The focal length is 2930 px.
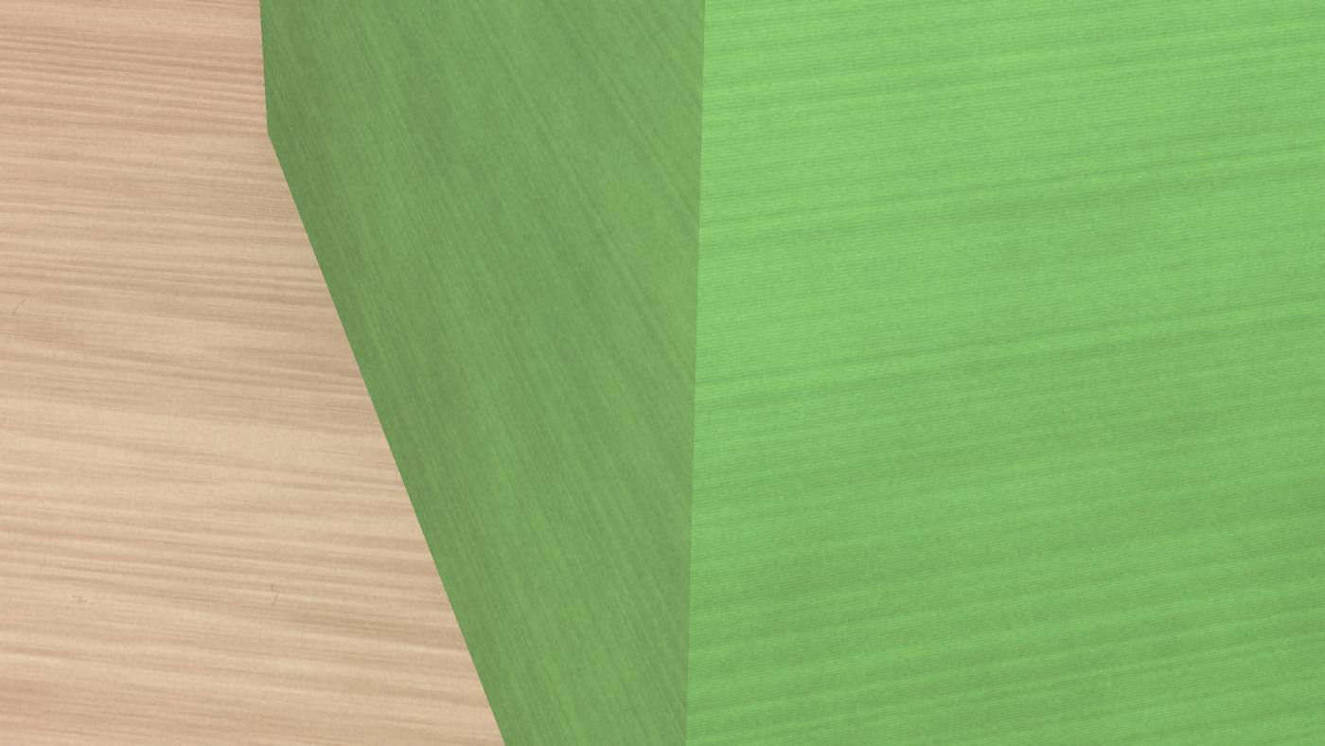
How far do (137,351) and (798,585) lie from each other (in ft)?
1.056

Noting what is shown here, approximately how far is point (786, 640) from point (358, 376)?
0.946 feet

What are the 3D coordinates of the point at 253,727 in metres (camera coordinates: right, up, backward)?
(-0.083, -0.072, -0.592)

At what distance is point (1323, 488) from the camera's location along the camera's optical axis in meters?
0.452

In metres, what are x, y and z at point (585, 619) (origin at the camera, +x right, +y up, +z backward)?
(-0.013, -0.042, -0.499)

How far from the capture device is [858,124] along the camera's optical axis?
1.294 feet

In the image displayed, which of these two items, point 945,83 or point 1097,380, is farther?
point 1097,380

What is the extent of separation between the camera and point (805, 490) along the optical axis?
424mm

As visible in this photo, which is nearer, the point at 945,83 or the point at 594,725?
the point at 945,83

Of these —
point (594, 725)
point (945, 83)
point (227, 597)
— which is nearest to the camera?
point (945, 83)

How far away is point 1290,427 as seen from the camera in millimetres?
444

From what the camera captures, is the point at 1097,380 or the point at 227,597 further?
the point at 227,597

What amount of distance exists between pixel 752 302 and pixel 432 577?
24.7 cm

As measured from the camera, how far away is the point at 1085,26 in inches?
15.62

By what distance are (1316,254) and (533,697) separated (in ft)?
0.625

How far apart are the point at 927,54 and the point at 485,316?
0.573 feet

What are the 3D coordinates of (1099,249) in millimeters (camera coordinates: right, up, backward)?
(62, 18, -417)

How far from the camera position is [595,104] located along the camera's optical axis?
17.44 inches

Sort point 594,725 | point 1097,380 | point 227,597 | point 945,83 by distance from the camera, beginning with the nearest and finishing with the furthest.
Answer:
point 945,83 → point 1097,380 → point 594,725 → point 227,597

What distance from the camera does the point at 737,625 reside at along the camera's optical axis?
433mm

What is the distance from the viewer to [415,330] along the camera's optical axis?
626mm

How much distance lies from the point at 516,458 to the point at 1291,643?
14.8 centimetres

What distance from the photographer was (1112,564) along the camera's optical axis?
1.470 feet
